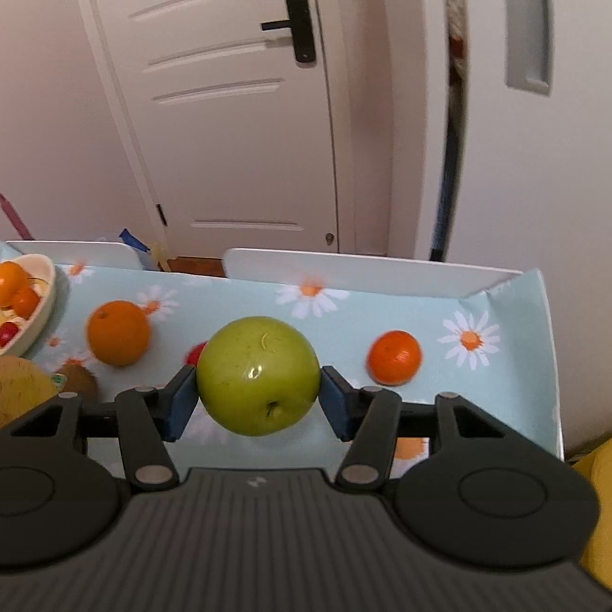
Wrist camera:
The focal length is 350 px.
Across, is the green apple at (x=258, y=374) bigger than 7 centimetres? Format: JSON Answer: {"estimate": false}
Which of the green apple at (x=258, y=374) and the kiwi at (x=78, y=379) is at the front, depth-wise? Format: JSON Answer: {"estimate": "green apple"}
